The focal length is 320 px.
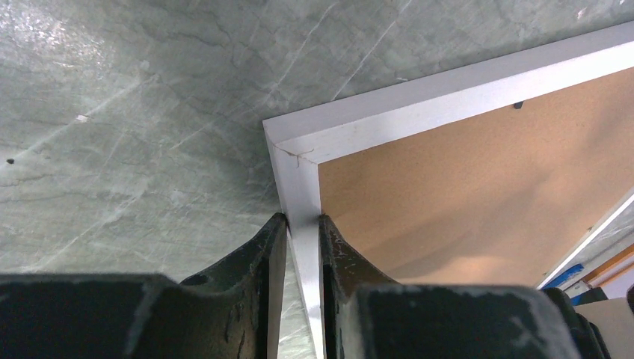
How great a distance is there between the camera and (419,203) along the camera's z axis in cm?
17.6

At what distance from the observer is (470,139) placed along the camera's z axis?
154 millimetres

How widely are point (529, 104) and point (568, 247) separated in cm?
30.9

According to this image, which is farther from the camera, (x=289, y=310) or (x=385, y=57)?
(x=289, y=310)

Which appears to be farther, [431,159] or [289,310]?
[289,310]

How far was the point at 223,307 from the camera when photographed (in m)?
0.044

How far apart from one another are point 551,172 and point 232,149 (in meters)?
0.208

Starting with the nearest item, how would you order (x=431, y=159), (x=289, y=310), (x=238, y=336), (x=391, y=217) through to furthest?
(x=238, y=336) < (x=431, y=159) < (x=391, y=217) < (x=289, y=310)

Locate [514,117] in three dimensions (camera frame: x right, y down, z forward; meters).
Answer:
(0.096, -0.031, 0.155)

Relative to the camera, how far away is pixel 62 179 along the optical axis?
10.5 cm

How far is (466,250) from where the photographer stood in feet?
0.840

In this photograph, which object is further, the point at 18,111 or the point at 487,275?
the point at 487,275

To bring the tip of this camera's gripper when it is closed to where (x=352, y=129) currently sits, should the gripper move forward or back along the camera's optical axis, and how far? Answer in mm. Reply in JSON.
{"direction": "back", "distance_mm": 32}

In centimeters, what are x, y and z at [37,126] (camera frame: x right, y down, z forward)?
(-8.0, -1.6, 9.1)

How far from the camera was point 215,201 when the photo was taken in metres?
0.136

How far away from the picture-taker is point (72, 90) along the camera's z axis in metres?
0.088

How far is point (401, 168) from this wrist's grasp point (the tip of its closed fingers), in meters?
0.051

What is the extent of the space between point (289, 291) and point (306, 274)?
1.77 inches

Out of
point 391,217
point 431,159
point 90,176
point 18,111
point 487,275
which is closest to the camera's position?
point 18,111

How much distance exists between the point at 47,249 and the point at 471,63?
0.184 metres

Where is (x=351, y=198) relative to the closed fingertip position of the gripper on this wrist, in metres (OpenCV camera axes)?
(0.022, -0.010, 0.001)

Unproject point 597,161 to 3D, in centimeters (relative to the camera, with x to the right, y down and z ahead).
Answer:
(20.2, -1.5, 22.9)

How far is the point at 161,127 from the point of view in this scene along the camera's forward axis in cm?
10.5

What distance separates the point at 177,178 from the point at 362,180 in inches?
3.01

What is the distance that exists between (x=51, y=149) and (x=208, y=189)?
5.2cm

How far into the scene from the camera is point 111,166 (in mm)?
108

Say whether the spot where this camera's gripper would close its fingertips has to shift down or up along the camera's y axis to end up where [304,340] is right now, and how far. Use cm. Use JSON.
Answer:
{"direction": "down", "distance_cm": 12.8}
